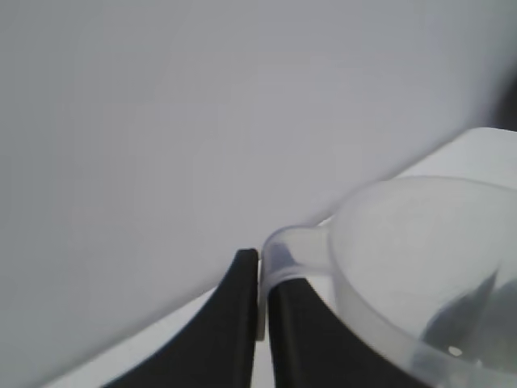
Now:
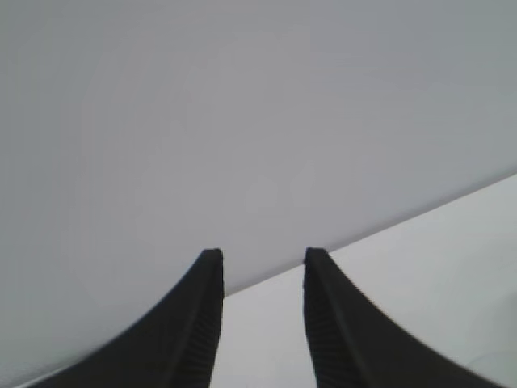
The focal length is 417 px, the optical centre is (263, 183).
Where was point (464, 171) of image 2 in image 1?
[281, 216]
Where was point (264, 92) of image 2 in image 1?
out of view
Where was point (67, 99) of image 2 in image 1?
out of view
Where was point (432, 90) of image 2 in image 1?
[233, 125]
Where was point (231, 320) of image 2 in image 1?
out of view
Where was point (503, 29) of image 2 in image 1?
[312, 57]
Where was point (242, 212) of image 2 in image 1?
out of view
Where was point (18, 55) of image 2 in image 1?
out of view
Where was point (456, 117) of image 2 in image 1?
[265, 156]
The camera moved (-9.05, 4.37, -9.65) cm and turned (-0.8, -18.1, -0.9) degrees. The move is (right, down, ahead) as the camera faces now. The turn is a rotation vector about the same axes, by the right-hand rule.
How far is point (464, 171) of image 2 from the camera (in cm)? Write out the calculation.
Match in image 1: (281, 216)
Lens distortion: small
With the camera's turn undone = (281, 216) rotated by (0.8, 18.1, 0.9) degrees = (419, 213)
Disparity in x = 419 - 464 = -45 px
Pixels from centre = 419 - 263 = 156 px
Depth = (focal length · move right - pixels from centre · move ahead) / disparity = (417 · (-9.05) - 156 · (-9.65)) / (-45) = (-3773.85 - (-1505.4)) / (-45) = -2268.45 / (-45) = 50.4 cm
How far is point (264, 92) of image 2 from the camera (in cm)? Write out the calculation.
Match in image 1: out of view, so can't triangulate
Depth by eye ≈ 37.5 cm
